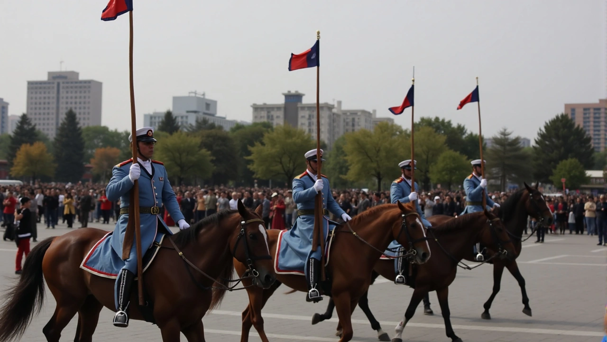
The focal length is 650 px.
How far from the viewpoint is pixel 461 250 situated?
10.1 metres

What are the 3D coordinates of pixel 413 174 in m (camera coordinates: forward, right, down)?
(10.23, 1.74, 0.05)

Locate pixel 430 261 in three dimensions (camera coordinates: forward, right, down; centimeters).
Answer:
(970, 190, 136)

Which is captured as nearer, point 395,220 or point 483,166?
point 395,220

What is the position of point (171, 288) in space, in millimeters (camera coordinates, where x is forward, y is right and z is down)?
(5992, -1225, 1089)

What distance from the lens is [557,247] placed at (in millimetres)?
26625

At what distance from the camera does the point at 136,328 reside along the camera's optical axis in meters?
9.29

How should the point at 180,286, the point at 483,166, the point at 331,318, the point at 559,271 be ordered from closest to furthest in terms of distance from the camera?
the point at 180,286
the point at 331,318
the point at 483,166
the point at 559,271

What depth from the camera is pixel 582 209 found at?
3584 centimetres

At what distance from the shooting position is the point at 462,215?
416 inches

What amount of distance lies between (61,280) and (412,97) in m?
6.78

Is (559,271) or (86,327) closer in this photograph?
(86,327)

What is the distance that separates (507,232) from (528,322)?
5.58ft

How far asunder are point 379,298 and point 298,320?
3.00 m

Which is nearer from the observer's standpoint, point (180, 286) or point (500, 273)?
point (180, 286)

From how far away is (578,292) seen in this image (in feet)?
44.5

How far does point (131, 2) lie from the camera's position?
6891 mm

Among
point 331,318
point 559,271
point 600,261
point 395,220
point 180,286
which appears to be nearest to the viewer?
point 180,286

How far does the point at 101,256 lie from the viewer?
652 cm

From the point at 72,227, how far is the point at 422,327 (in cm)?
2639

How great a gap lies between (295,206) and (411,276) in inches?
782

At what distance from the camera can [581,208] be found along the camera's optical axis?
35.8 meters

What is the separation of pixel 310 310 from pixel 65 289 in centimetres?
538
